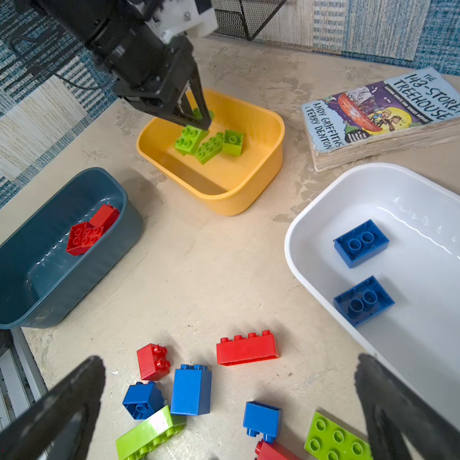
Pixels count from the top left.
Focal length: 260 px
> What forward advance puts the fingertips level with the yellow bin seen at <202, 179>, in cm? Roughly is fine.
38
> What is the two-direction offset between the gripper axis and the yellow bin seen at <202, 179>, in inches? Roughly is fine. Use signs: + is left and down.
[2, 2]
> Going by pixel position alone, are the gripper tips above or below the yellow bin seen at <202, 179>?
below
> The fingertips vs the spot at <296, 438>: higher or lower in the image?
higher
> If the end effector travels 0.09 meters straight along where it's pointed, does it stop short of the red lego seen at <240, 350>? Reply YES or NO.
YES
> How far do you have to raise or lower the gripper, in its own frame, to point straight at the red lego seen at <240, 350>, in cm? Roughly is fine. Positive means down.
15
